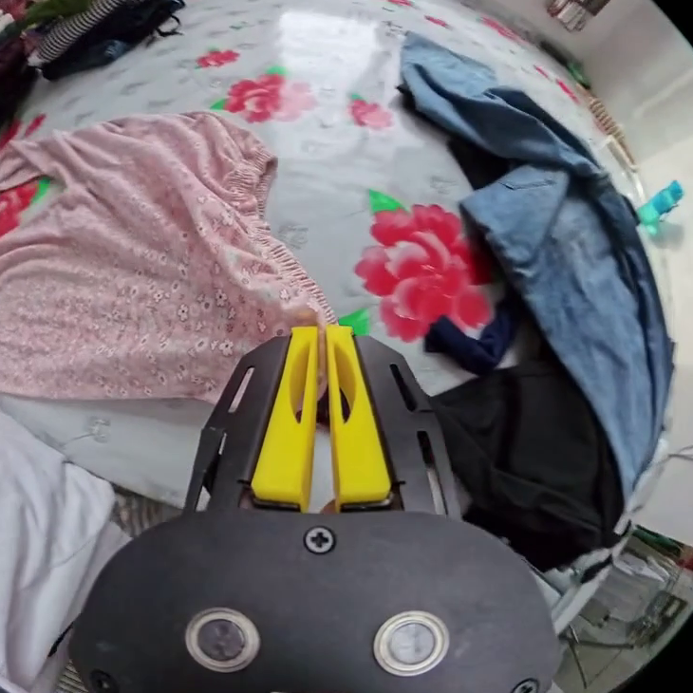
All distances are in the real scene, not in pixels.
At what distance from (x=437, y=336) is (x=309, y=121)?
0.413m

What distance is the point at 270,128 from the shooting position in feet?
1.112

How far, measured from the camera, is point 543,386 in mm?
363

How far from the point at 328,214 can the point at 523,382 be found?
39.3 centimetres

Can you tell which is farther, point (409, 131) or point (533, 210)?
point (409, 131)

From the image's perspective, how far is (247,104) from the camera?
331mm

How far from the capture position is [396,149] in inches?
15.17

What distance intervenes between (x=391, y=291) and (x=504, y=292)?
0.699 feet

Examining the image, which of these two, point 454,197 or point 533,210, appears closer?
point 533,210

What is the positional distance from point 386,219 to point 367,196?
4.8 centimetres

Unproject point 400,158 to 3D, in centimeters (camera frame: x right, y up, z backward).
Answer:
(10.2, 31.8, -38.6)

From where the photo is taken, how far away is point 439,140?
1.336ft

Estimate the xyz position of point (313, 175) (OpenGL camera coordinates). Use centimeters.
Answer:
(-4.3, 26.0, -35.2)

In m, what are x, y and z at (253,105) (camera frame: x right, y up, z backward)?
(-0.149, 0.427, -0.333)

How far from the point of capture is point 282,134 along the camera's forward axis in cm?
34.3

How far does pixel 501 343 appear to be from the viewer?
38.0 centimetres

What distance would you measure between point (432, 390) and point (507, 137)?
47.1cm

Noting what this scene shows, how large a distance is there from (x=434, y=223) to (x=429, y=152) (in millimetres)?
155

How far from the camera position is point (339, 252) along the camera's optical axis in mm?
356

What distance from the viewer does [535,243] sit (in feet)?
1.102
